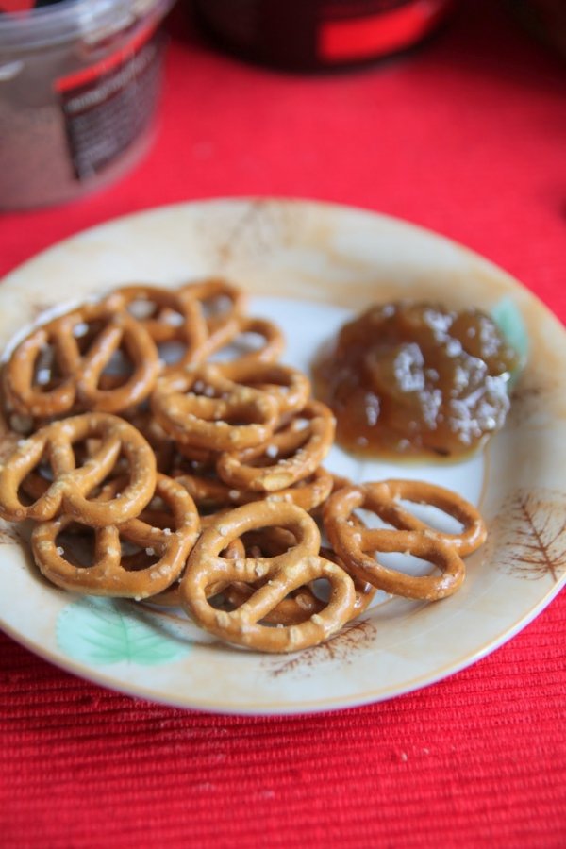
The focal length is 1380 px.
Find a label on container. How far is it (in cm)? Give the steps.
Location: (110, 103)
Endpoints: (74, 171), (154, 29)
Size in the image = sqrt((154 - 74)^2 + (171 - 29)^2) = 163 px
Real size: about 5.6 cm
Depth = focal length * real size / size in the image = 1380 * 5.6 / 163 = 47.4 cm
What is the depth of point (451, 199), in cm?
52.7
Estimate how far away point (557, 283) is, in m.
0.49
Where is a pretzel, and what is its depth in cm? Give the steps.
Location: (274, 586)
Endpoints: (190, 557), (352, 607)
Size in the image = sqrt((352 - 190)^2 + (607 - 557)^2) = 170 px
Real size: about 4.5 cm
Depth = focal length * real size / size in the image = 1380 * 4.5 / 170 = 36.5 cm
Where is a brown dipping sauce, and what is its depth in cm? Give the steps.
Location: (417, 380)
Endpoints: (317, 388), (517, 365)
Size in the image = sqrt((517 - 317)^2 + (388 - 365)^2) = 201 px
Real size: about 6.3 cm
Depth = focal length * real size / size in the image = 1380 * 6.3 / 201 = 43.3 cm
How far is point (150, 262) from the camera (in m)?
0.47
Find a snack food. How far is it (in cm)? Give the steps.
Location: (110, 556)
Endpoints: (41, 571), (199, 529)
Size in the image = sqrt((199 - 41)^2 + (571 - 529)^2) = 163 px
Real size: about 4.4 cm
Depth = focal length * real size / size in the image = 1380 * 4.4 / 163 = 37.3 cm
